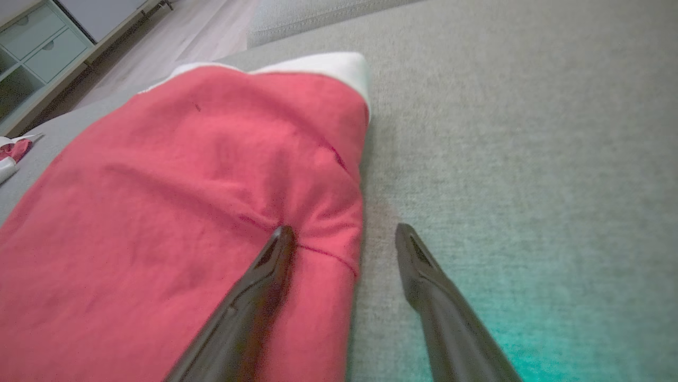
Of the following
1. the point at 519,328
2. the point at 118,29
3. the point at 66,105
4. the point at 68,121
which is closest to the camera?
the point at 519,328

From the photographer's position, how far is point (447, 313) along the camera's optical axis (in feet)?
0.23

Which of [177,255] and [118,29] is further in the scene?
[118,29]

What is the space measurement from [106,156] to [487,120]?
16.7 cm

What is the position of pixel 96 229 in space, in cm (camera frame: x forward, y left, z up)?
(9.5, 9.2, -0.7)

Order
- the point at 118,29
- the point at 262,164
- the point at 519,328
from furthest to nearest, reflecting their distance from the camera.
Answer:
1. the point at 118,29
2. the point at 262,164
3. the point at 519,328

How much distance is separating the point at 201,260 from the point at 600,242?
0.14m

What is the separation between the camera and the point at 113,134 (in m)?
0.11

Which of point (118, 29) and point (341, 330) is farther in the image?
point (118, 29)

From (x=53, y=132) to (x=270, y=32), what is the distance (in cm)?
32.4

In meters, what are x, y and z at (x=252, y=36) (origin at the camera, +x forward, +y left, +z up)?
(0.426, 0.144, 0.292)

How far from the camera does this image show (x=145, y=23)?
232.8 cm

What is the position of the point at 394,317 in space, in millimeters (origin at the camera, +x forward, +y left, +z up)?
(89, -19, -36)

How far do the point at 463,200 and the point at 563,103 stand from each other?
0.231 ft

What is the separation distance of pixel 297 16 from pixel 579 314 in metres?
0.47

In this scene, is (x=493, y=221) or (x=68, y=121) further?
(x=68, y=121)

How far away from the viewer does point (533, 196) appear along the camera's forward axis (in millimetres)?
97

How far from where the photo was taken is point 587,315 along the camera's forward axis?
0.245 ft

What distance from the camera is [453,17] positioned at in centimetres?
18.6

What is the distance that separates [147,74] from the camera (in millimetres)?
1514

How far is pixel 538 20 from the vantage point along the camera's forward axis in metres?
0.16

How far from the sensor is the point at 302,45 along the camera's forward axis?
227 mm

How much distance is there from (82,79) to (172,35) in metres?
0.82
